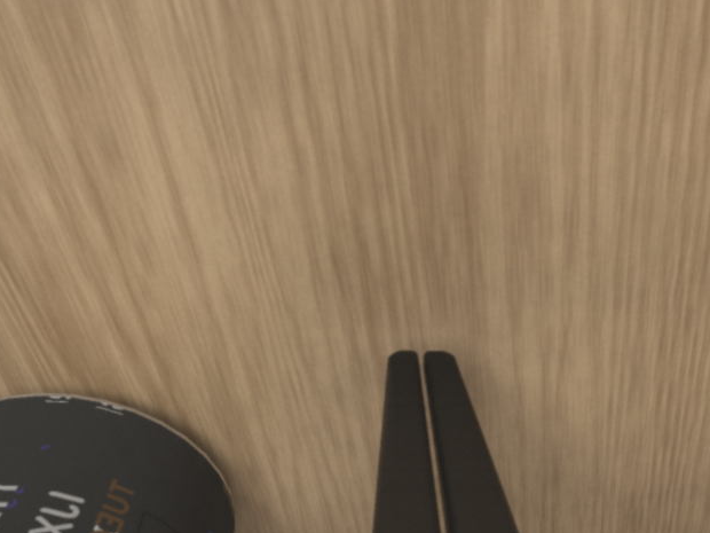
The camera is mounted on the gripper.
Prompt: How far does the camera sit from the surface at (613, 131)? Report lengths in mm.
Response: Roughly 101 mm from the viewpoint.

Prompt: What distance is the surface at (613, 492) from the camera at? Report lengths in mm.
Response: Somewhere near 146 mm.

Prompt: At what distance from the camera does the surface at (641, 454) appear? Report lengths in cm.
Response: 14 cm.

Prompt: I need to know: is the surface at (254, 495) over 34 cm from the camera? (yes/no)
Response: no

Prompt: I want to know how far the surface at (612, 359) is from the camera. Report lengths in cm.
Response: It's about 13 cm away.

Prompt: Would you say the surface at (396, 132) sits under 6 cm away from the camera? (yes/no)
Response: no

